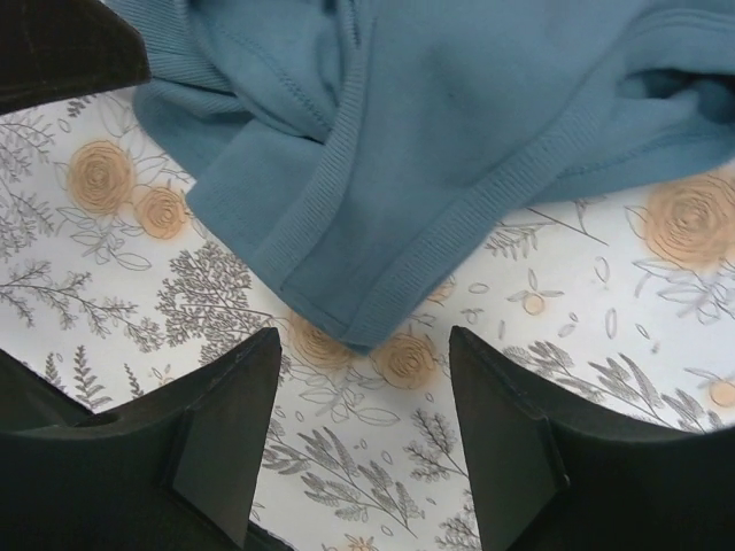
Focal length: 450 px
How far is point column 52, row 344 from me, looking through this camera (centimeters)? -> It's about 24.7 centimeters away.
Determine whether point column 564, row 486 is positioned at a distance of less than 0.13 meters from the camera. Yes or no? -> Yes
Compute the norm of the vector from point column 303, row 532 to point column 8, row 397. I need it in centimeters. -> Close to 18.5 centimeters.
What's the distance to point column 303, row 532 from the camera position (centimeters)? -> I'd estimate 22.8 centimeters.
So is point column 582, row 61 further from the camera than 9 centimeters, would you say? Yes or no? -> Yes
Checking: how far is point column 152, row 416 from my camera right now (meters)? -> 0.076 meters, roughly.
